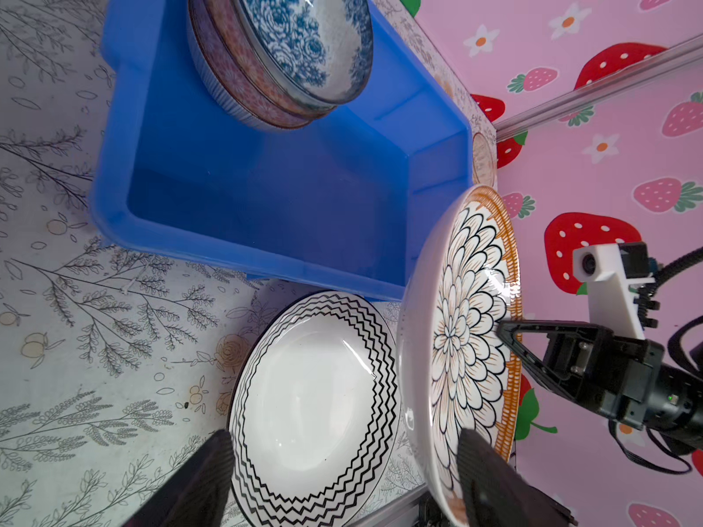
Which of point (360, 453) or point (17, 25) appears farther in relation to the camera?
point (360, 453)

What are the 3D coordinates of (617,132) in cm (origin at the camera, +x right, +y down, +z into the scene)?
(58.1, -26.7, 67.0)

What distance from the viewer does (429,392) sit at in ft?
0.427

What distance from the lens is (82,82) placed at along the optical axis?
7.92 inches

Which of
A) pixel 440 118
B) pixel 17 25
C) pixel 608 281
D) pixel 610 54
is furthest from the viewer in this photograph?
pixel 610 54

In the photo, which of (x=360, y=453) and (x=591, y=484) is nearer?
(x=360, y=453)

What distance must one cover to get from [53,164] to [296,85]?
16.0 centimetres

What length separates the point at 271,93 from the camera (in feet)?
0.658

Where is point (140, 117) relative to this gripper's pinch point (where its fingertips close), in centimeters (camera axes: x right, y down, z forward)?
(-9.5, -11.8, 4.5)

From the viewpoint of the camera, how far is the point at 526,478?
0.672 meters

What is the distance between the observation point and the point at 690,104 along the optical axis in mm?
595

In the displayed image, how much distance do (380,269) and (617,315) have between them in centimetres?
23.9

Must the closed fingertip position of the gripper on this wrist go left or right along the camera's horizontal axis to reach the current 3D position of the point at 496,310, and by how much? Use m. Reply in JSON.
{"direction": "right", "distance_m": 0.139}

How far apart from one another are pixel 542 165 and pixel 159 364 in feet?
2.912

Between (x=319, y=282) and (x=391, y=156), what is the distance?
0.946 ft

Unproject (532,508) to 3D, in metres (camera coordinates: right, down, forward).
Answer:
(0.038, 0.048, 0.061)

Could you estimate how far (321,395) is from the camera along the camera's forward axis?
305 mm

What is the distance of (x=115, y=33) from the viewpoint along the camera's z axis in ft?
0.440

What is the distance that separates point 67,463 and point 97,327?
7.7 centimetres

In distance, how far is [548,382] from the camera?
0.878ft

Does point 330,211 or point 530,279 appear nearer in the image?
point 330,211

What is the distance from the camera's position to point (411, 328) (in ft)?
0.475

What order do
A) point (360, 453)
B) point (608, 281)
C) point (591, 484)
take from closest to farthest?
point (608, 281) < point (360, 453) < point (591, 484)

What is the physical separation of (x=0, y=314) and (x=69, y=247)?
47mm

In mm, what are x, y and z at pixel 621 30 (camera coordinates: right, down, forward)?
(510, -410, 589)

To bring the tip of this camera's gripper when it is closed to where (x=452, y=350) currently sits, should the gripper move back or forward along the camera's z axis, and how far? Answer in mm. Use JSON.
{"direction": "forward", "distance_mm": 142}

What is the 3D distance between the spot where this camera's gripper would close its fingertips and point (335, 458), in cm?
25.2
